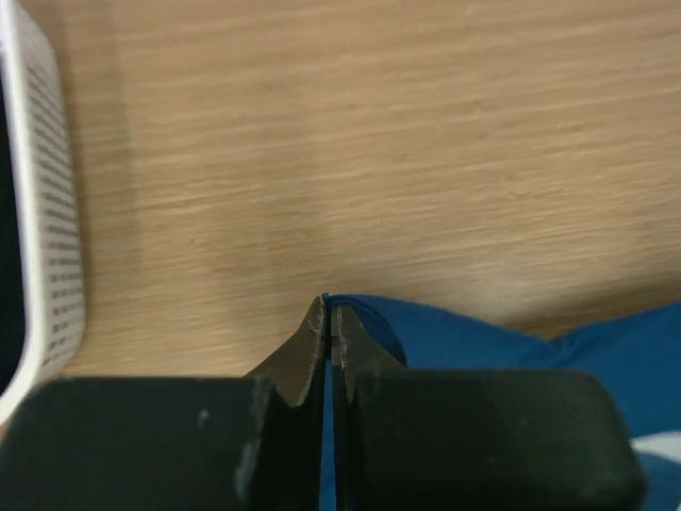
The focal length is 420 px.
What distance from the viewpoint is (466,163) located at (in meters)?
0.35

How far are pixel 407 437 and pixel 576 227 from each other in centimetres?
37.3

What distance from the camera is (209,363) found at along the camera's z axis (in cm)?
33.6

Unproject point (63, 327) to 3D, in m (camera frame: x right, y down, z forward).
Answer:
(-0.189, 0.047, 0.280)

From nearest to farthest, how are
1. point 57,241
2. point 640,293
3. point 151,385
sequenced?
point 151,385
point 57,241
point 640,293

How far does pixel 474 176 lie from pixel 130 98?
11.70 inches

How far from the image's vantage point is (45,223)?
0.27m

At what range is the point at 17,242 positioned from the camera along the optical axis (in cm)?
28.4

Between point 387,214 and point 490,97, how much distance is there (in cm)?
13.5

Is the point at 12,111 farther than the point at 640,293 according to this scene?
No

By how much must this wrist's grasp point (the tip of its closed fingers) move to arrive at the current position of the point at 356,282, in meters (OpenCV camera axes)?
(0.016, 0.002, 0.193)

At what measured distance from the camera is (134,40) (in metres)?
0.35

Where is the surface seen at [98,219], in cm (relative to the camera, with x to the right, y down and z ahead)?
(-20.1, -3.1, 34.2)

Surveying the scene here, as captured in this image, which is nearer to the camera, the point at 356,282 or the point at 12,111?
the point at 12,111

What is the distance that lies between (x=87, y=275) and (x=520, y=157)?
37.3 cm

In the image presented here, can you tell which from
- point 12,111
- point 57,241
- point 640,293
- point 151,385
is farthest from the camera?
point 640,293

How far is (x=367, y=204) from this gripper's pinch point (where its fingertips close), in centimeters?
20.8

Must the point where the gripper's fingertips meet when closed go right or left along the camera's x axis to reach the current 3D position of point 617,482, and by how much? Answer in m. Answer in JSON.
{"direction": "right", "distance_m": 0.023}

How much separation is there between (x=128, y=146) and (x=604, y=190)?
403 millimetres

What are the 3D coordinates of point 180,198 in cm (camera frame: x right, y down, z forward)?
(-13.3, -4.9, 34.5)

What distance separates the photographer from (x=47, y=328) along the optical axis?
0.25 m

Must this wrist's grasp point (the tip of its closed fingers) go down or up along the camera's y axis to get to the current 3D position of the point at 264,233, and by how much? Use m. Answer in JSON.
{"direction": "up", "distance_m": 0.038}

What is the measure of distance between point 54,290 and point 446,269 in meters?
0.28

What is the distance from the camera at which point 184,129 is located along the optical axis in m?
0.35

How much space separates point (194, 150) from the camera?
34.8 centimetres

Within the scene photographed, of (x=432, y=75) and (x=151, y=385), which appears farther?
(x=432, y=75)

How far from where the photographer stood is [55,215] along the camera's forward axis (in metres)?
0.29
